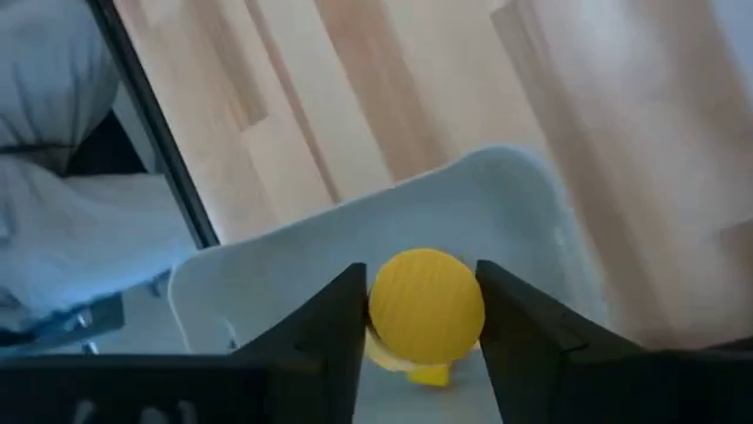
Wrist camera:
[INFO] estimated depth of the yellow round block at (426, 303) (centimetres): 9.0
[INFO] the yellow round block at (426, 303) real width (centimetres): 2.7
